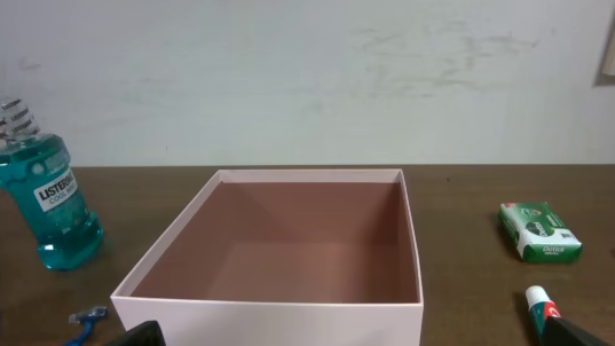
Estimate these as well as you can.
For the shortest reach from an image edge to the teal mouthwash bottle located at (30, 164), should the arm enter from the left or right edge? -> left
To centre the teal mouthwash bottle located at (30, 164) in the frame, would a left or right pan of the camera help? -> left
